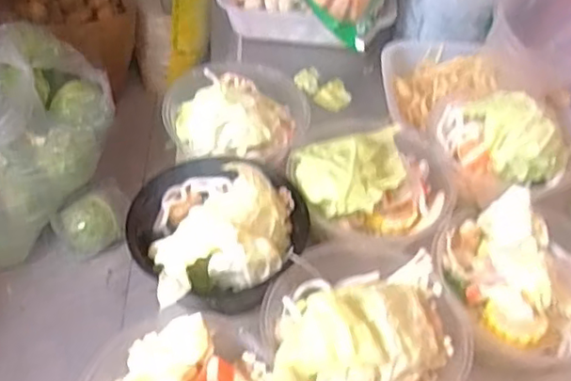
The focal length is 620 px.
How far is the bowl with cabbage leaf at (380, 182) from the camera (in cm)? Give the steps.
Edge pixels: (288, 178), (449, 178)
True size ≈ 16.3 cm
Size in the image = 449 - 288 = 161 px
Distance = focal length · true size / size in the image = 620 · 16.3 / 161 = 62.8 cm
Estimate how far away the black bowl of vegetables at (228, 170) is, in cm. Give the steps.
Edge pixels: (125, 236), (310, 236)
True size ≈ 17.5 cm
Size in the image = 310 - 125 = 185 px
Distance = focal length · true size / size in the image = 620 · 17.5 / 185 = 58.6 cm
